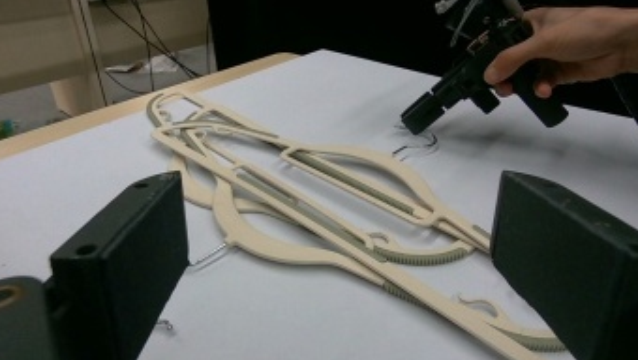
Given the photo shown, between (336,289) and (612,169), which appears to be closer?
(336,289)

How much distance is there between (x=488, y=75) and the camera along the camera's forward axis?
1.243 feet

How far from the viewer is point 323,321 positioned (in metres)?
0.24

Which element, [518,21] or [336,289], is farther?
[518,21]

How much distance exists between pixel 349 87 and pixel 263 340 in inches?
16.13

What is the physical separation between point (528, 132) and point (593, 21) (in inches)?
5.64

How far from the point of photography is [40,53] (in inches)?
56.83

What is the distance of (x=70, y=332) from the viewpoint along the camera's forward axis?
68 millimetres

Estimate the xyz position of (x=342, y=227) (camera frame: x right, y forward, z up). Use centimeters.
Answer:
(1.8, 31.3, -3.6)

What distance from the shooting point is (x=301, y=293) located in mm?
262

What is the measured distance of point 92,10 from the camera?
1.50 meters

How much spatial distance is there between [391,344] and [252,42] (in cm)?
144.1

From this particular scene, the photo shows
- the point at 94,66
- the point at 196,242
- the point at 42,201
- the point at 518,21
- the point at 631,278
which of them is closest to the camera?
the point at 631,278

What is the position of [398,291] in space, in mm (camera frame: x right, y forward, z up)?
(50, 262, -71)

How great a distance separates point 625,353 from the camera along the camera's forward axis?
0.07 meters

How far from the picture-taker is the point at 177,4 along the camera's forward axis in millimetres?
1734

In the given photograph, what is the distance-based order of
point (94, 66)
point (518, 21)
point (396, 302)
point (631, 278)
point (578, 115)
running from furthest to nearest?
point (94, 66)
point (578, 115)
point (518, 21)
point (396, 302)
point (631, 278)

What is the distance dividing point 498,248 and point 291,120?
0.39m

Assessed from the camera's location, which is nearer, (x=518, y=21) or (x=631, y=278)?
(x=631, y=278)

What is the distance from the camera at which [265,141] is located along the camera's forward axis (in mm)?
428

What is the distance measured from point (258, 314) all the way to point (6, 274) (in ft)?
0.57

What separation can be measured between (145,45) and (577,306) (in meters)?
1.90

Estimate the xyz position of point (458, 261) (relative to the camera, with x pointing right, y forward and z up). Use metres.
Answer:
(0.098, 0.291, -0.057)
